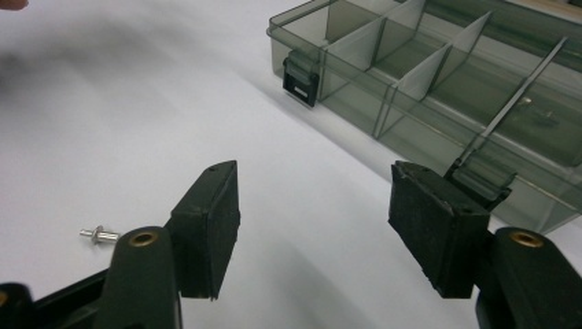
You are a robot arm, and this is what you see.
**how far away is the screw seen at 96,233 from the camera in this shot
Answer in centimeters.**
about 14.5 cm

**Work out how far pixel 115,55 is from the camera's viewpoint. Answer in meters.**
about 0.240 m

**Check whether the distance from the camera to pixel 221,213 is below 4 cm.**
no

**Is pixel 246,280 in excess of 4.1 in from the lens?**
yes

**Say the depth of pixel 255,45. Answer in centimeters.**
about 25.3 cm

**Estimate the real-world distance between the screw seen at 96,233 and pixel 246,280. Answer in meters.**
about 0.077 m

